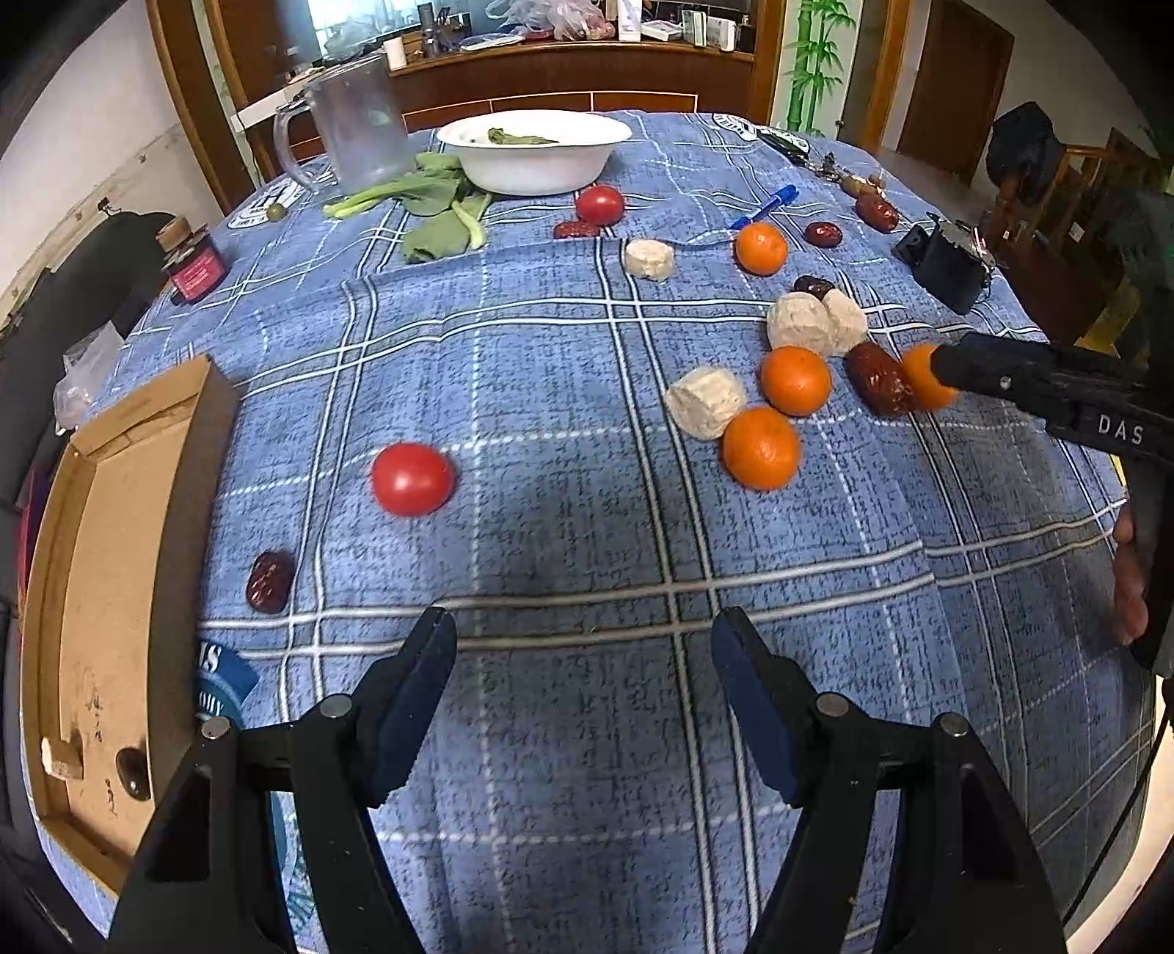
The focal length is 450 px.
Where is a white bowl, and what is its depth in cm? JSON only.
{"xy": [569, 164], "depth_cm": 25.8}
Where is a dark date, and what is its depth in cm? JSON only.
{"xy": [266, 591], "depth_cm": 14.7}
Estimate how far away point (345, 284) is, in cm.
23.2
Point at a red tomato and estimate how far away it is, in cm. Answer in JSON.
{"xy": [413, 478], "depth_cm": 16.0}
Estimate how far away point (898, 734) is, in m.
0.06
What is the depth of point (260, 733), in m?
0.06
